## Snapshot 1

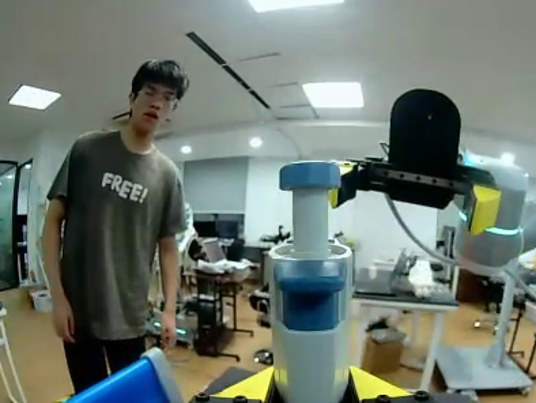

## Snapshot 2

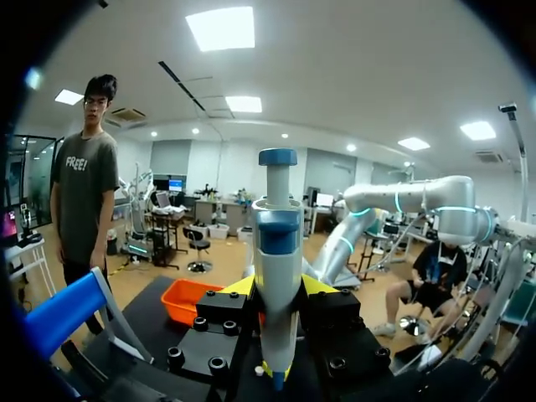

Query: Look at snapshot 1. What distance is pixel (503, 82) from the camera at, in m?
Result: 1.83 meters
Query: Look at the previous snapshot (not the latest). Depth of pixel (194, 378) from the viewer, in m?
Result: 1.84 meters
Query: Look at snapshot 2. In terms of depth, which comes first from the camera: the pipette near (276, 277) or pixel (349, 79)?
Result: the pipette near (276, 277)
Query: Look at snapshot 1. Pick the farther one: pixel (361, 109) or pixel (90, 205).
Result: pixel (361, 109)
